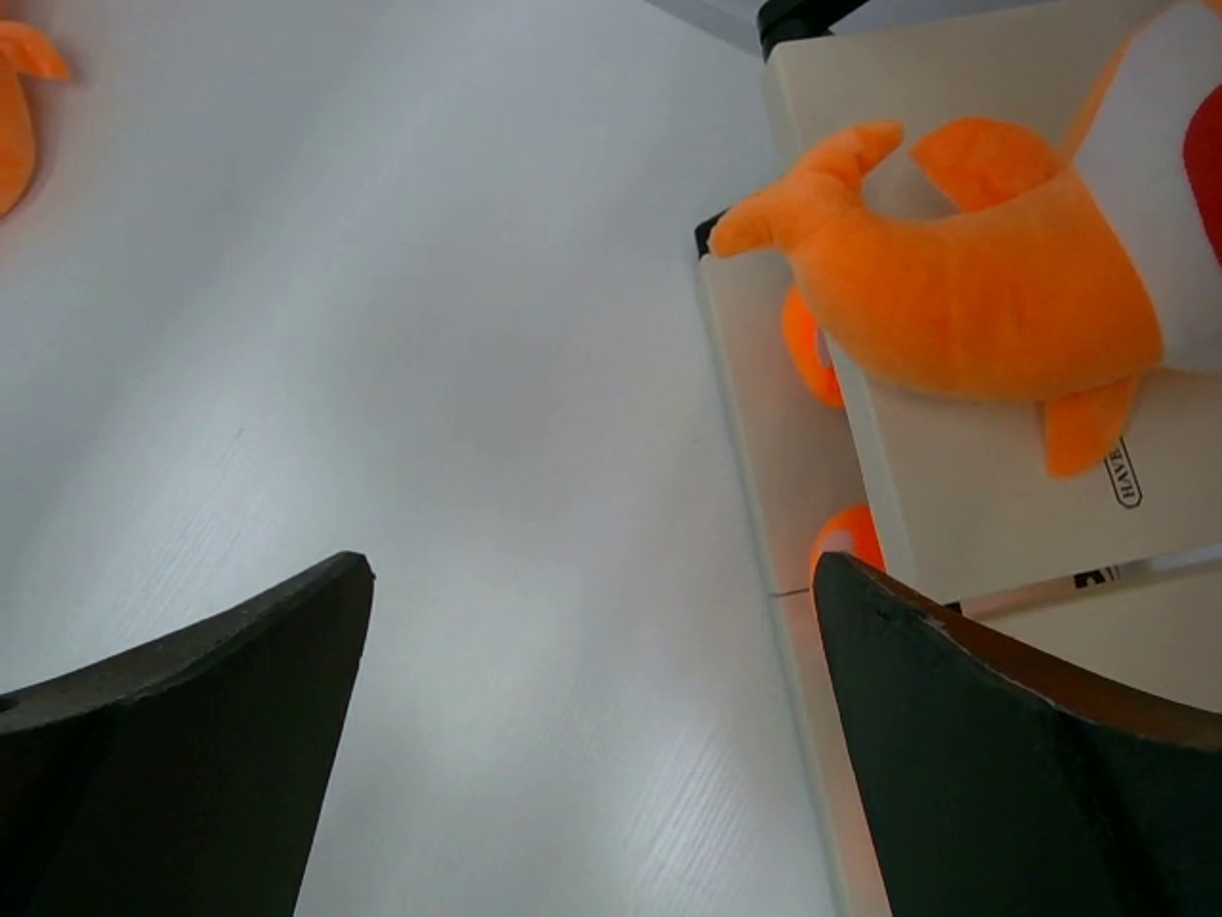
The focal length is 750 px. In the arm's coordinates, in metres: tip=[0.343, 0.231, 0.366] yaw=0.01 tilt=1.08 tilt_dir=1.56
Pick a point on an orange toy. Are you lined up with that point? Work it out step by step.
Orange toy: pixel (1072, 281)
Spot straight below the gripper: (581, 605)
Error right in the picture ≈ 0.144 m
Error up in the picture ≈ 0.089 m
Picture right, in the arm's axes = (cos(yaw), sin(yaw)) = (cos(0.01), sin(0.01)) = (1.000, 0.010)
Picture up, in the arm's axes = (-sin(yaw), cos(yaw)) = (-0.010, 1.000)
Move = error right × picture right + error up × picture up = 0.144 × (1.000, 0.010) + 0.089 × (-0.010, 1.000) = (0.143, 0.090) m
Target = tip + move = (0.343, 0.231) + (0.143, 0.090) = (0.486, 0.321) m
Distance to move = √(0.143² + 0.090²) = 0.169 m
Lined up (within 0.02 m)? 0.169 ≥ 0.02, so no
